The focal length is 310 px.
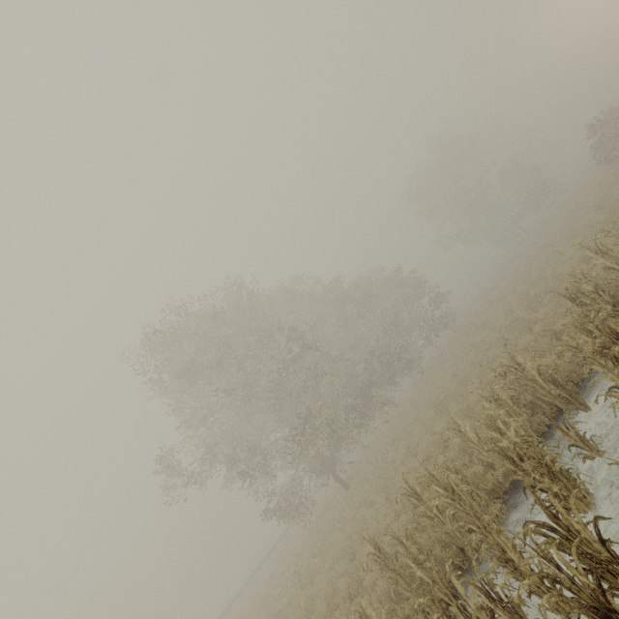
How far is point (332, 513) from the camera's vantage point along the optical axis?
20.0 m

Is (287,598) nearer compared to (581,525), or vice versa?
(581,525)

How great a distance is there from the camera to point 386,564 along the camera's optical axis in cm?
702

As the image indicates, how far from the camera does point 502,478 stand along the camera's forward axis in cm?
732

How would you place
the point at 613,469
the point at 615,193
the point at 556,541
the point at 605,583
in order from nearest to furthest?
the point at 556,541 < the point at 605,583 < the point at 613,469 < the point at 615,193

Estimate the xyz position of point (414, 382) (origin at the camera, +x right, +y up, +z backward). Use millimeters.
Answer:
(10638, -7403, -31375)

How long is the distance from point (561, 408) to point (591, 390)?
31.0 inches

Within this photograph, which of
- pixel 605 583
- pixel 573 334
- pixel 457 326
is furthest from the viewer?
pixel 457 326

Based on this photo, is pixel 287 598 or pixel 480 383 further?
pixel 287 598

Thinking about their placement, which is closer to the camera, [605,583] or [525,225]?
[605,583]

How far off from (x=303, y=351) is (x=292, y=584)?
1130cm

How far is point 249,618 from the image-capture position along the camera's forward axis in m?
18.4

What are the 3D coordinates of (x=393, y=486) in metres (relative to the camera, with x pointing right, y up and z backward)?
(3.56, -7.51, -13.17)

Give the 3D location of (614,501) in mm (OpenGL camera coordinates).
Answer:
(5022, -3160, -5094)

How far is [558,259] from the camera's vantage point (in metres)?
18.0

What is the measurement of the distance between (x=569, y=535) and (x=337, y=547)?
11.6 meters

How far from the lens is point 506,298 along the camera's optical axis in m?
22.1

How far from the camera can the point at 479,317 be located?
24.5m

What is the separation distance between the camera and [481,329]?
22.3 m

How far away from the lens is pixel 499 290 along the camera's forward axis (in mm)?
26656
